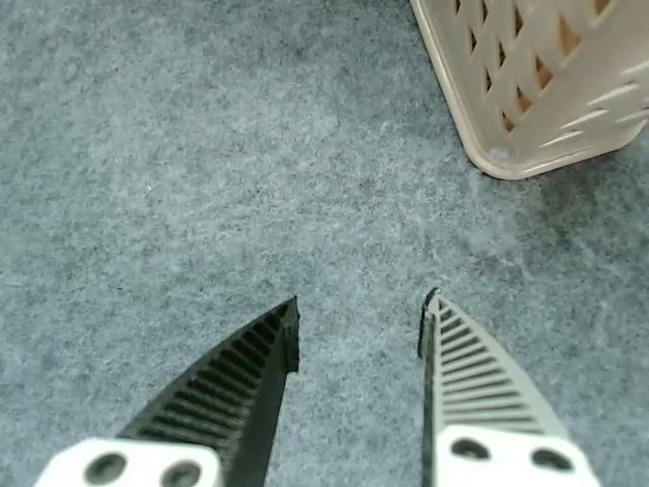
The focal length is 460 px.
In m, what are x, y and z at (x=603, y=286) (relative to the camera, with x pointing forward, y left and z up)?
(0.168, -0.102, -0.016)

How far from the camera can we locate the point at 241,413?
0.088m

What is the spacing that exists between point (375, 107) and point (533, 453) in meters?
0.148

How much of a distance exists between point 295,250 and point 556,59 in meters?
0.107

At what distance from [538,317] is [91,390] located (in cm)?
17.1

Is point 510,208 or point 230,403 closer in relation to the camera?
point 230,403

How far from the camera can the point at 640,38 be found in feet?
0.305

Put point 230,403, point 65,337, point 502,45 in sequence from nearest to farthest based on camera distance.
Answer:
point 230,403 → point 502,45 → point 65,337

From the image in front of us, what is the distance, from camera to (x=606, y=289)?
0.167 meters

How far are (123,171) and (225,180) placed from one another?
0.144 ft

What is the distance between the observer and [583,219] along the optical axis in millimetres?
172

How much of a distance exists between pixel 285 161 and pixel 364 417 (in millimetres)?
103

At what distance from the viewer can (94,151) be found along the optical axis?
0.195 metres

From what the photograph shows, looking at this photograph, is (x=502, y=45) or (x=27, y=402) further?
(x=27, y=402)

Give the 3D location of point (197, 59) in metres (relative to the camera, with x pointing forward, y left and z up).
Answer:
(0.199, 0.054, 0.079)

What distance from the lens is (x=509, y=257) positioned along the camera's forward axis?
0.566 ft

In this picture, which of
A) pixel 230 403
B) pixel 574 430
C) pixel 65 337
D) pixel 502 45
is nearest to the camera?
pixel 230 403

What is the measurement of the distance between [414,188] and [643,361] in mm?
102

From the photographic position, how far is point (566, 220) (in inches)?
6.81

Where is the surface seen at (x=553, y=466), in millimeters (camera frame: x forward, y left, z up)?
(68, -34, -33)

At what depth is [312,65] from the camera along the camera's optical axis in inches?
7.61

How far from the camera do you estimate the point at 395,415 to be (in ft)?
0.545

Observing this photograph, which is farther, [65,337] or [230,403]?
[65,337]
